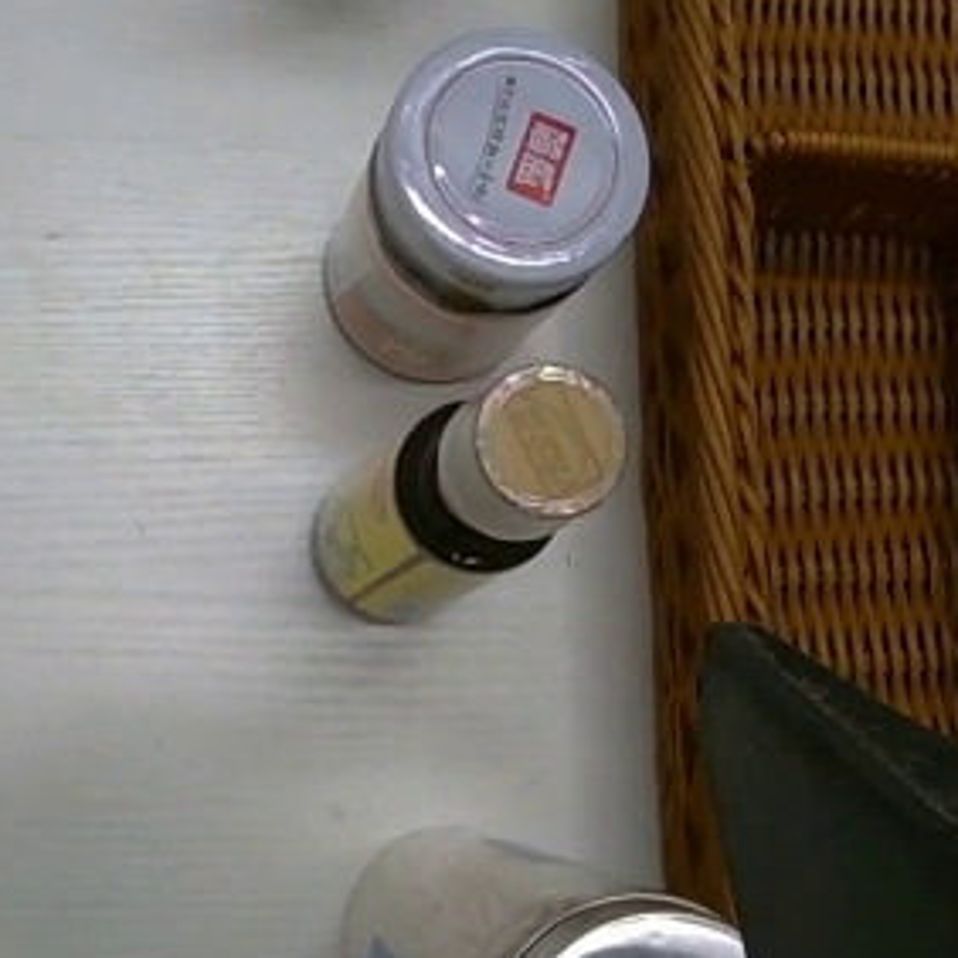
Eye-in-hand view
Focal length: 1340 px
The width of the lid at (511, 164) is 0.06 m.
